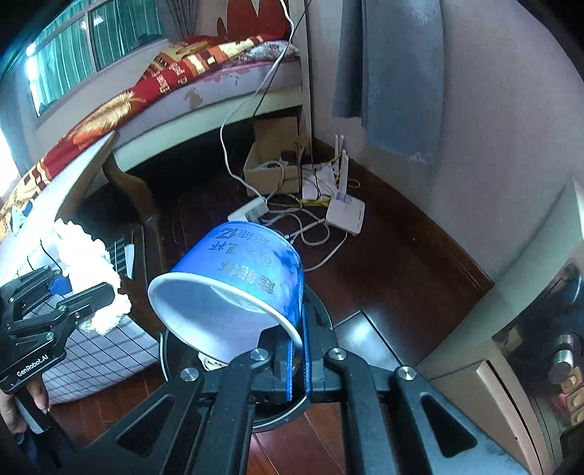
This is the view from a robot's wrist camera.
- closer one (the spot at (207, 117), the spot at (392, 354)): The spot at (392, 354)
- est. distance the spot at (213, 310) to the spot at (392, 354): 46.7 cm
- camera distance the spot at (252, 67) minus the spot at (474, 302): 10.8 cm
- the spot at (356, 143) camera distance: 73.9 cm
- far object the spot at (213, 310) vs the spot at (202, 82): The spot at (202, 82)
